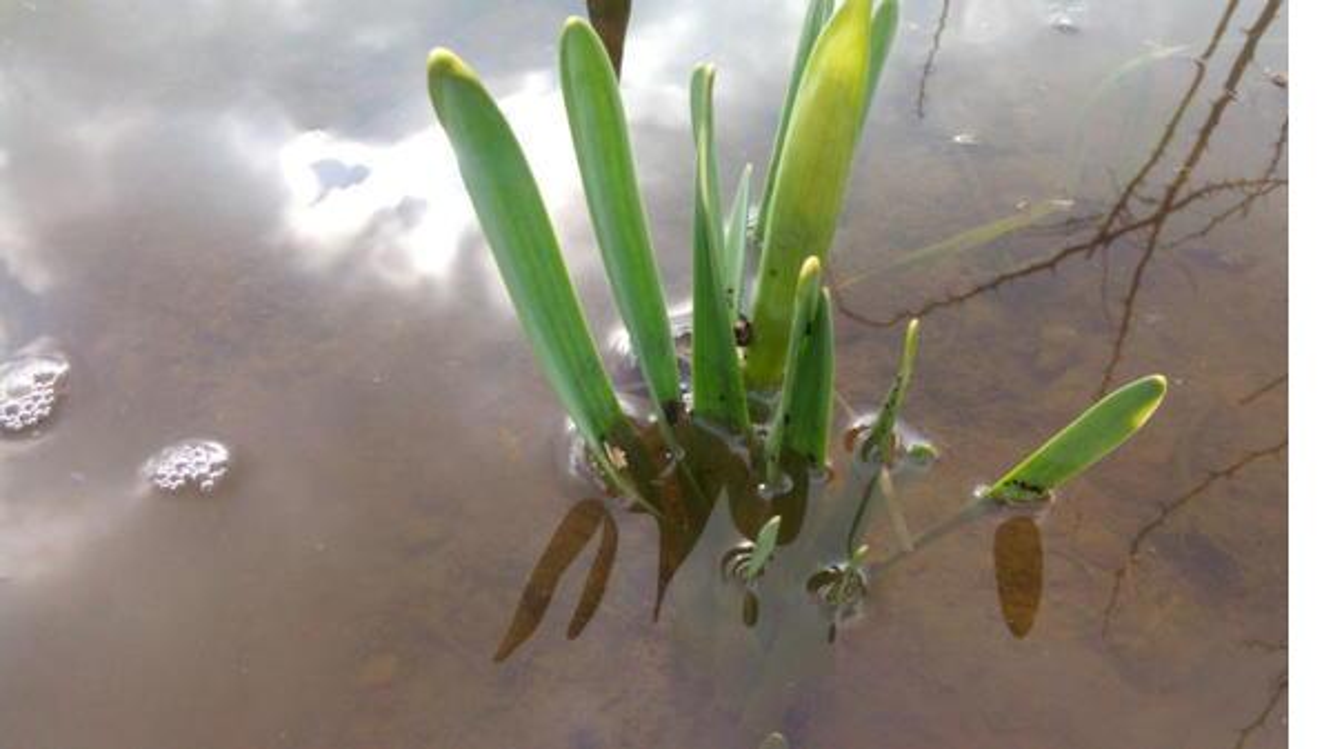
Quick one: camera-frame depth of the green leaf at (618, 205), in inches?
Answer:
19.7in, roughly.
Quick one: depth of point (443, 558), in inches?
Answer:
22.6in, roughly.
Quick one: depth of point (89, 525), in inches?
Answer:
22.5in, roughly.
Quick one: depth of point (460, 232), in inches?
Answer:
26.1in, roughly.
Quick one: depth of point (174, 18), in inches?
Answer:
29.5in, roughly.
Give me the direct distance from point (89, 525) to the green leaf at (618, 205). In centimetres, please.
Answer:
Best guess: 21.4cm.
